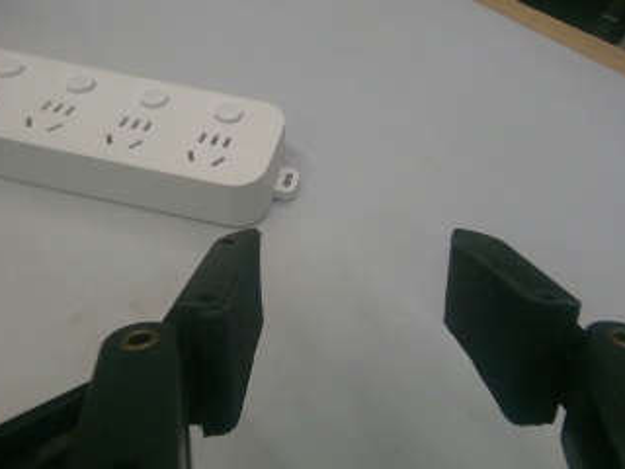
Tell me the distance between the camera and pixel (428, 172).
=> Estimated at 26.5 centimeters.
Tell me the distance between the camera and pixel (219, 280).
=> Estimated at 7.9 centimeters.
Tell me the distance between the camera and pixel (583, 399).
=> Estimated at 6.6 centimeters.
Tell me the distance between the camera and pixel (469, 43).
=> Estimated at 37.4 centimeters.
